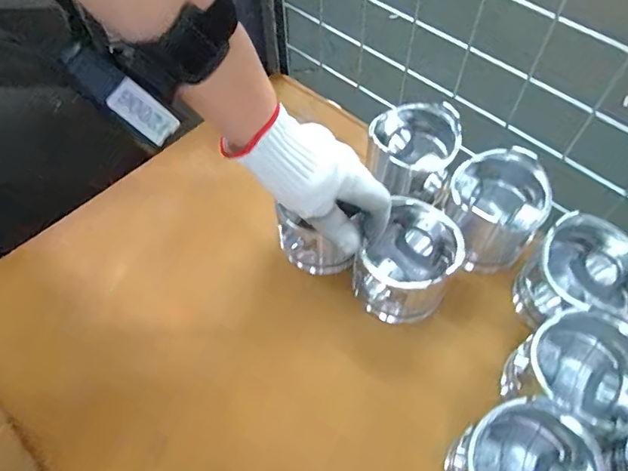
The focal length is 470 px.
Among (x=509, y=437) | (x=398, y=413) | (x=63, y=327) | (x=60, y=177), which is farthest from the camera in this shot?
(x=60, y=177)

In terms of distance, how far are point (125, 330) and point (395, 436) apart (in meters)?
0.26

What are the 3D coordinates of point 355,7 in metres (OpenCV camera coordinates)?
(0.042, -0.233, 0.481)

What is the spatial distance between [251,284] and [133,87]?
0.803ft

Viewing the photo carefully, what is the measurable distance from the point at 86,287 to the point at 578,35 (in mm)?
480

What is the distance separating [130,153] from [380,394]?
3.032ft

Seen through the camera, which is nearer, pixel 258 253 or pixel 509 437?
pixel 509 437

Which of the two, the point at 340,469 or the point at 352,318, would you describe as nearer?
the point at 340,469

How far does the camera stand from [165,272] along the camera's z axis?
0.48 m

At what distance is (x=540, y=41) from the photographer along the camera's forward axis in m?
0.38

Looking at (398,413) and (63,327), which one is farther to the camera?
(63,327)

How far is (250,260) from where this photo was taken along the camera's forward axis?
48.9 centimetres

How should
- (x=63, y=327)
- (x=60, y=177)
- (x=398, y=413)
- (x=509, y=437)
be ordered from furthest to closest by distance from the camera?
(x=60, y=177)
(x=63, y=327)
(x=398, y=413)
(x=509, y=437)

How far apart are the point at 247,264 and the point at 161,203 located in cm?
12.1

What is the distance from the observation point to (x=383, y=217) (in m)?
0.40

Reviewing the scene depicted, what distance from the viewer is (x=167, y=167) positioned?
52.7 centimetres

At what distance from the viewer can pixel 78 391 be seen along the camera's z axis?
1.335 ft

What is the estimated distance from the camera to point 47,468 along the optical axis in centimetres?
37.1

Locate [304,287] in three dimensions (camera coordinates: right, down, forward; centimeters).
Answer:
(-0.9, 5.2, 46.7)

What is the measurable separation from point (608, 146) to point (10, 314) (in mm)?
555

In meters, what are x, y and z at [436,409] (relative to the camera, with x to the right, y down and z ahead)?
(0.104, 0.147, 0.399)

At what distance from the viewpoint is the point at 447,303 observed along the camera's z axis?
0.45 meters

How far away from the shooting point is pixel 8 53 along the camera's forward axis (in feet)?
3.29
